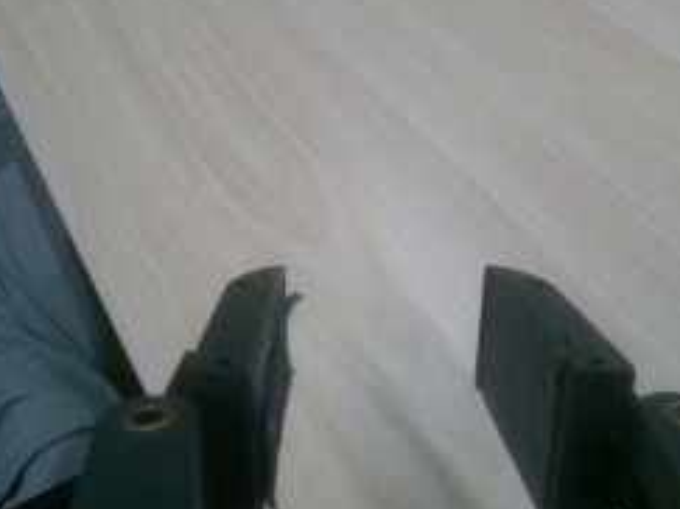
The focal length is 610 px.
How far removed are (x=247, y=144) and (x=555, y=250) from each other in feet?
0.339

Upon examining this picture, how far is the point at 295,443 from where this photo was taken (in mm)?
147

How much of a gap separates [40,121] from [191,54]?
0.062m

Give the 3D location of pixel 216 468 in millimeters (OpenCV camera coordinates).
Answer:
(-15, 26, 73)

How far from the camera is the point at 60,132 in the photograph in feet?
0.723

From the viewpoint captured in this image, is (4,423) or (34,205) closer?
(4,423)

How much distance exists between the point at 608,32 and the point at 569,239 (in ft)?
0.287

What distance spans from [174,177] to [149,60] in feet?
0.208

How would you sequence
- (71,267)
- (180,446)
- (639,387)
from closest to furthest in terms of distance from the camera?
(180,446) < (639,387) < (71,267)

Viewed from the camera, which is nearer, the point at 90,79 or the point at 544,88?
the point at 544,88

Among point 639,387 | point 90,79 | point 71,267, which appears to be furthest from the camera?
point 71,267

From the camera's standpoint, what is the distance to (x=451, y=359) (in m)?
0.153

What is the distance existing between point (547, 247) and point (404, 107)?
6.9 centimetres

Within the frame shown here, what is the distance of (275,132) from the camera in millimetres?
205

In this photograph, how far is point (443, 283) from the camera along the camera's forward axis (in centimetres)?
16.6

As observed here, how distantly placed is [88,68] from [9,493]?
15.7 centimetres

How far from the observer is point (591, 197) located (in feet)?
0.573

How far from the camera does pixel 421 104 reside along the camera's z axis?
20.3 cm

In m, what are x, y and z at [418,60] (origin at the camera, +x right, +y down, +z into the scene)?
(0.027, -0.068, 0.215)

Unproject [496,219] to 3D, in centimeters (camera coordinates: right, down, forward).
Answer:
(4.5, -1.0, 17.5)

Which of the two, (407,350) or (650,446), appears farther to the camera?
(407,350)

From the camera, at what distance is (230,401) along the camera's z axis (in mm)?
72

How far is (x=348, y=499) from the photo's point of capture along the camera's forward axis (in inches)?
5.45
